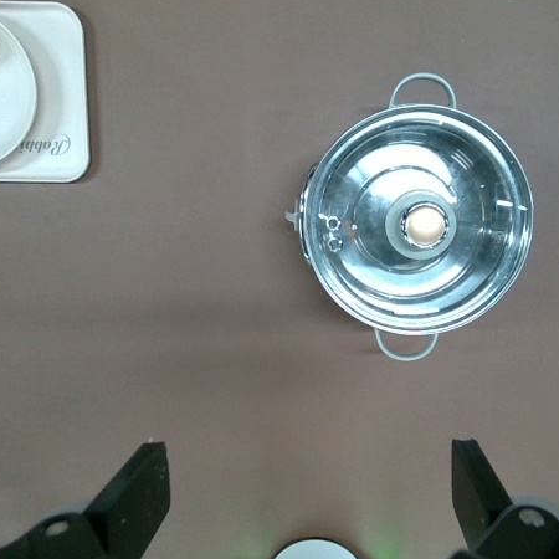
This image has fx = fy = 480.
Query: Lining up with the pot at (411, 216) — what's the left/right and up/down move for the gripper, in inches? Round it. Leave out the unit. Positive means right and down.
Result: (3, -3)
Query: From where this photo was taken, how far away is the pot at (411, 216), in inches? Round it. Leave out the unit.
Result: 18
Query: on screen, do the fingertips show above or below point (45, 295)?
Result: below
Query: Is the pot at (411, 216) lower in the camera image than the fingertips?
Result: no
